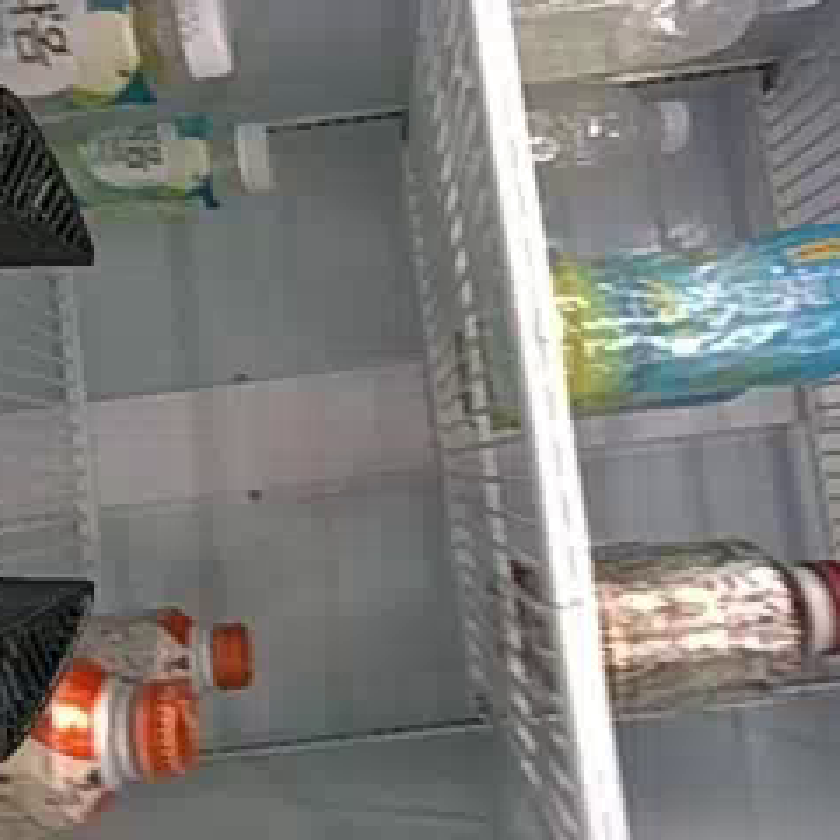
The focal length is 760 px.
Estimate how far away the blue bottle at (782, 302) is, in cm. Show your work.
Real size ≈ 6.1 cm
Edges: (774, 234), (792, 384)
Size in the image = √((792 − 774)² + (384 − 234)²) = 151 px
Distance = focal length × real size / size in the image = 760 × 6.1 / 151 = 30.7 cm
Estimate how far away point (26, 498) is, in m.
0.54
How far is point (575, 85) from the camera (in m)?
0.43
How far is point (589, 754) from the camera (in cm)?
23.9
